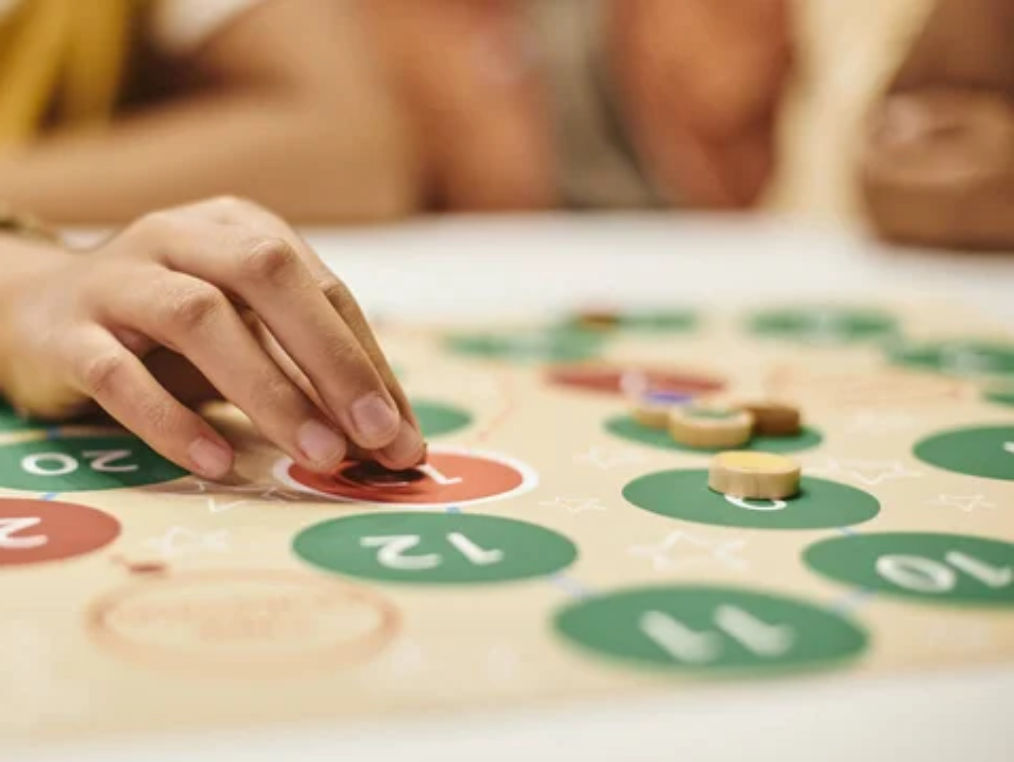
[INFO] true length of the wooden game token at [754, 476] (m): 0.027
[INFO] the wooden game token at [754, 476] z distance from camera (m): 0.577
